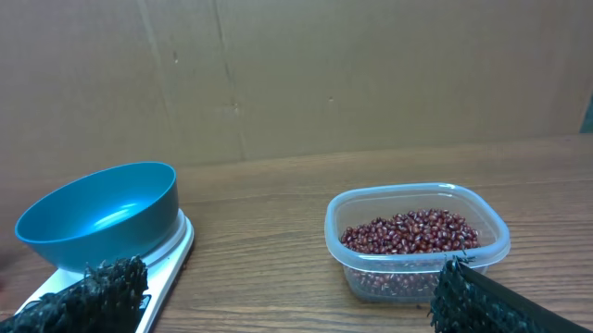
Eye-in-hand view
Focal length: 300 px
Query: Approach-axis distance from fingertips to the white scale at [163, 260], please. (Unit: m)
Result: About 0.201m, forward only.
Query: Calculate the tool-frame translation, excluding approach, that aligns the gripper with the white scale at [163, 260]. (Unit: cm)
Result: Move the gripper 15.4cm left and 17.7cm down.
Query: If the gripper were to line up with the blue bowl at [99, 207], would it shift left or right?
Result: Left, as far as I can tell.
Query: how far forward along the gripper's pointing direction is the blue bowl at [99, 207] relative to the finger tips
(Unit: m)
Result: I'd say 0.277m.
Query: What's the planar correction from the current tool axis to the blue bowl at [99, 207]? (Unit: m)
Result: Go 0.270m left and 0.153m down.
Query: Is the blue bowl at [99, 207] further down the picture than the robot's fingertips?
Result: No.
